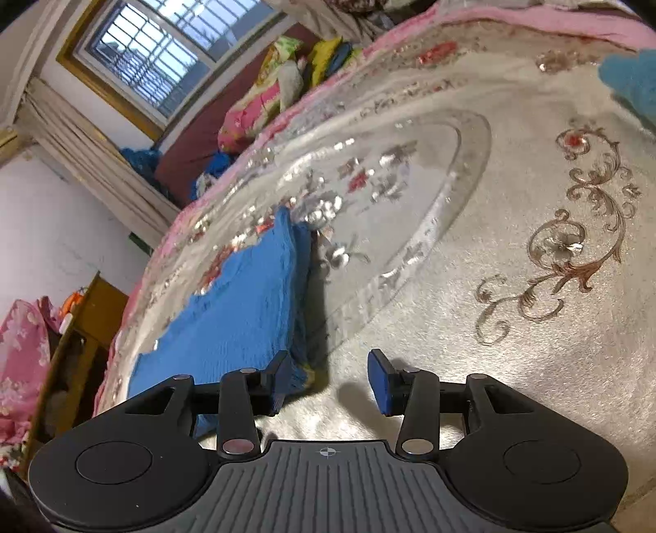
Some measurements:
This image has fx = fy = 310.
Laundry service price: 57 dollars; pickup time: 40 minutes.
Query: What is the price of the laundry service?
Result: 57 dollars
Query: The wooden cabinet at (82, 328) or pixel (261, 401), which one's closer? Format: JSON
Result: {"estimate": "pixel (261, 401)"}
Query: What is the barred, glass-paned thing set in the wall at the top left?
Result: Window
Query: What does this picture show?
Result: A black gripper faces a bed with a shiny, embroidered cream cover and a blue cloth on it, with a window and curtains behind.
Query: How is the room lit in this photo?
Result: Brightly, with shiny reflections
